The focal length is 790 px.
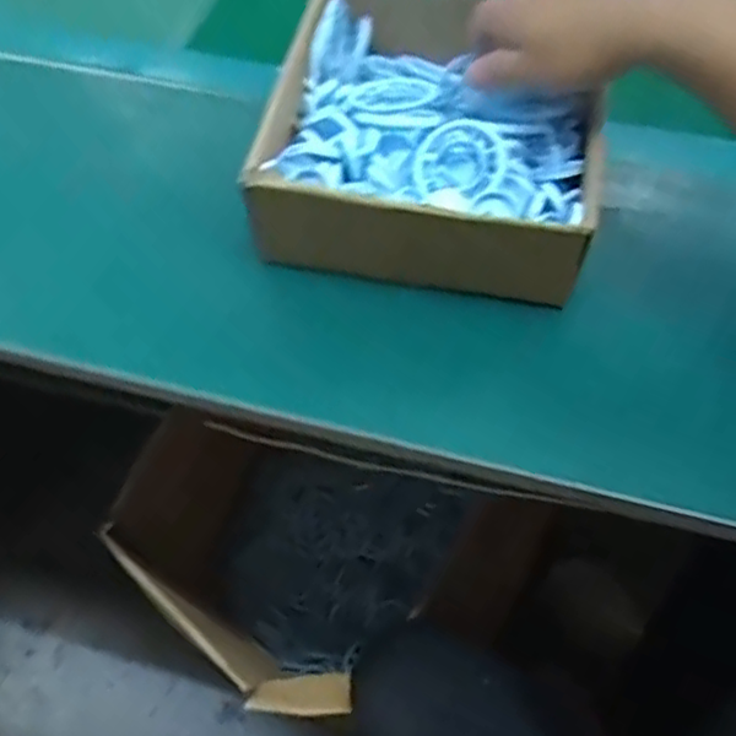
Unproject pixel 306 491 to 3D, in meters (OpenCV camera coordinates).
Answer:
(-0.084, 0.167, 1.059)

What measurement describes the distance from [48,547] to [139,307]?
0.563m

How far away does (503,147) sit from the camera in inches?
18.86

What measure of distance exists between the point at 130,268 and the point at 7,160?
13.9 centimetres

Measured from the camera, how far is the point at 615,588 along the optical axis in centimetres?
87.6

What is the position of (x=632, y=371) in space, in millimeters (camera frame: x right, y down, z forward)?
(166, 2, 498)

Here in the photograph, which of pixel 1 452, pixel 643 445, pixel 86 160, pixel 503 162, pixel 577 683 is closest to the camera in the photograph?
pixel 503 162

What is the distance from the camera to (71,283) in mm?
683

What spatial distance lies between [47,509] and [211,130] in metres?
0.668

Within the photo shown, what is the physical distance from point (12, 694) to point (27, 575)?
0.167m

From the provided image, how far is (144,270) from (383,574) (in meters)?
0.567

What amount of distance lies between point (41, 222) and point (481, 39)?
1.291 feet

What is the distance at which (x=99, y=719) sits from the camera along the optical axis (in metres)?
1.070

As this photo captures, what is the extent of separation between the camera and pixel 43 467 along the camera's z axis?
103.5 centimetres

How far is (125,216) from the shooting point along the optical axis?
0.643 meters

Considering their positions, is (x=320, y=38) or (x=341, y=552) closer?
(x=320, y=38)

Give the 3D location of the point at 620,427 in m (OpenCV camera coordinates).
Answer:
(0.167, 0.040, 0.527)

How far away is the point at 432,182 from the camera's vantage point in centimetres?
49.2

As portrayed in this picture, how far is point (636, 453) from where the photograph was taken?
0.530m

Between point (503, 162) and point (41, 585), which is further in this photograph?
point (41, 585)

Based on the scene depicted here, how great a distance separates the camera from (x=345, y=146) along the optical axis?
1.597ft

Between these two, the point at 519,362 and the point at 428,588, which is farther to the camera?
the point at 428,588

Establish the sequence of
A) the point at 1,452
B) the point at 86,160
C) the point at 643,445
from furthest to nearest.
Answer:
the point at 1,452, the point at 86,160, the point at 643,445
